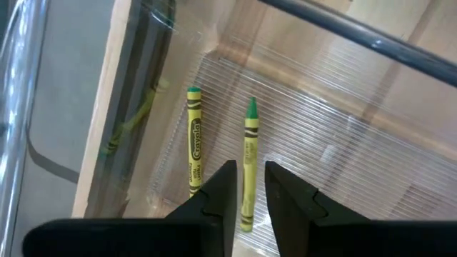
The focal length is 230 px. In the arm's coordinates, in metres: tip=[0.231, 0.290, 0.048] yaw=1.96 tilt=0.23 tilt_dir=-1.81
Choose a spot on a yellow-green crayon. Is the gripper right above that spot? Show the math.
Yellow-green crayon: pixel (251, 121)
Where the gripper would land: (257, 150)
Error right in the image: about -0.005 m
Error up in the image: about 0.017 m
Image right, in the arm's axes = (cos(yaw), sin(yaw)) = (cos(1.96), sin(1.96)) = (-0.379, 0.925)
Image up, in the arm's axes = (-sin(yaw), cos(yaw)) = (-0.925, -0.379)
Move = error right * image right + error up * image up = -0.005 * (-0.379, 0.925) + 0.017 * (-0.925, -0.379) = (-0.014, -0.011) m
Goal = tip + move = (0.231, 0.290) + (-0.014, -0.011) = (0.217, 0.279) m
Distance to move = sqrt((-0.014)^2 + (-0.011)^2) = 0.018 m
Lined up (within 0.02 m)? 0.018 < 0.02, so yes
